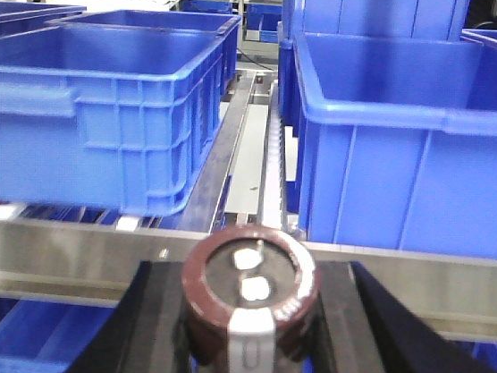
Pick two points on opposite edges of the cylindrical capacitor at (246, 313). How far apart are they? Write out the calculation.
Actual span ≈ 2.5 cm
Edge pixels: (188, 313), (313, 313)
Span in pixels = 313 − 188 = 125 px
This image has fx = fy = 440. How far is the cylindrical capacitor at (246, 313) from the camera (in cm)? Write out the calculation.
Distance = focal length × actual span / span in pixels = 440 × 2.5 / 125 = 8.8 cm
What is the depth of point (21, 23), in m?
0.904
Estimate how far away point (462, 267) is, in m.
0.441
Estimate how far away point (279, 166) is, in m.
0.682
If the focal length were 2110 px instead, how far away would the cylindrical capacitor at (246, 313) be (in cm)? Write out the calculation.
Distance = focal length × actual span / span in pixels = 2110 × 2.5 / 125 = 42.2 cm
